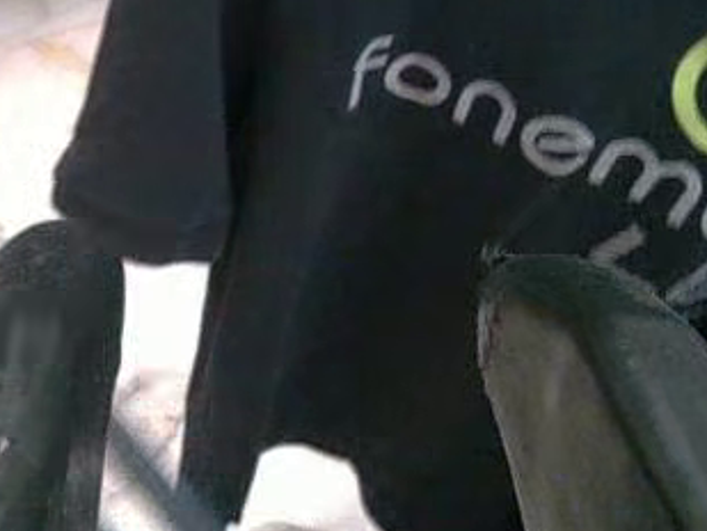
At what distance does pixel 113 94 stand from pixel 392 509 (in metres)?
0.444

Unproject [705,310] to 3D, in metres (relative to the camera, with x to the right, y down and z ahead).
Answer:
(0.152, 0.019, 0.432)

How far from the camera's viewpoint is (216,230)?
16.99 inches

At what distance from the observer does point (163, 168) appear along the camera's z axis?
15.63 inches

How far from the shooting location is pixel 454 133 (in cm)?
37.9

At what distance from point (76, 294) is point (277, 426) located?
0.521m

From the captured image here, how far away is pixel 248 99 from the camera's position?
1.255 ft

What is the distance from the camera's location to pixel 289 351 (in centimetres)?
50.8

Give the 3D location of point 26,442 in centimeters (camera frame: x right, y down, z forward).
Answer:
(-2.2, 1.2, 6.2)

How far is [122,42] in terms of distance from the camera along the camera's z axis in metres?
0.365

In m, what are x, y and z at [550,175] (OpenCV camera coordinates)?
(0.078, -0.037, 0.388)

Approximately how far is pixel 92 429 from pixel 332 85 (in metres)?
0.303

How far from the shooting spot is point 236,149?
40.7 cm

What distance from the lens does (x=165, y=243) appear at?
431mm

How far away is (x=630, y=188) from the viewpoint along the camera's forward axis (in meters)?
0.384

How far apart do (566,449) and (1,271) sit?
2.04 inches

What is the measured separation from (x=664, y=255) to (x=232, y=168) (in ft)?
0.615
